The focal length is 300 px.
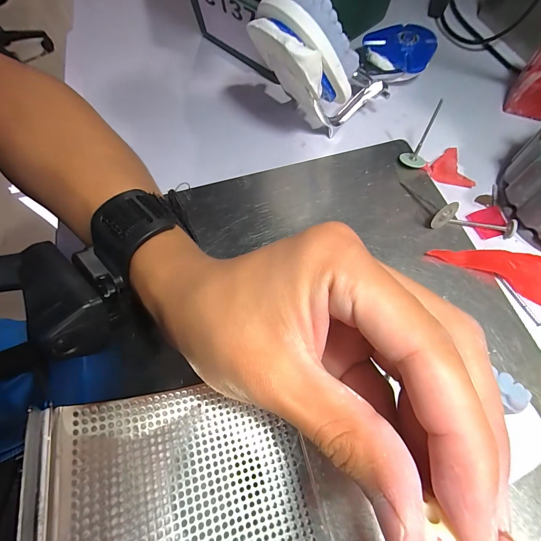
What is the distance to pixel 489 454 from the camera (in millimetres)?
74

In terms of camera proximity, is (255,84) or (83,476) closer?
(83,476)

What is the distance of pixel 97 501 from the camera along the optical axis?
124mm

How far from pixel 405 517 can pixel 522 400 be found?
0.368 feet

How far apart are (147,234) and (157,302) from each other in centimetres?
3.7

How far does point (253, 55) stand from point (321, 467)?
341 millimetres

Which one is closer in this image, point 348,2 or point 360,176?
point 360,176

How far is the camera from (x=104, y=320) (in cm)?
14.8

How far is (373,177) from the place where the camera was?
23.7 cm

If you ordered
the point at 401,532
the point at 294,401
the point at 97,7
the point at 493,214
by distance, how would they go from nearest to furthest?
the point at 401,532 → the point at 294,401 → the point at 493,214 → the point at 97,7

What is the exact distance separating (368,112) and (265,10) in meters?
0.13

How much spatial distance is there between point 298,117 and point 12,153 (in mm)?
216

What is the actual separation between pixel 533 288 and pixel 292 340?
0.18 meters

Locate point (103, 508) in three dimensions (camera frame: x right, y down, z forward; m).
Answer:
(-0.069, 0.099, 0.125)

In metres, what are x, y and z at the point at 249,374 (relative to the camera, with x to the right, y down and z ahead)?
(-0.007, 0.037, 0.105)

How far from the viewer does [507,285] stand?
19.4 centimetres

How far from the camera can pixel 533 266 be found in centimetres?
20.0

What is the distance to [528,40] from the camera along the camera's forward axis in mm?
289

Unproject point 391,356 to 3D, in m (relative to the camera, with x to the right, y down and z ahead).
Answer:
(0.036, 0.026, 0.090)

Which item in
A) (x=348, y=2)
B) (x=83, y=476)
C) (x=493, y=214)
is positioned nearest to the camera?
(x=83, y=476)

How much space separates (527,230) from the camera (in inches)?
8.13

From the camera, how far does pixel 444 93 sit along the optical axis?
10.69 inches

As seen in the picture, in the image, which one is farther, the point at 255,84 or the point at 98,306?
the point at 255,84
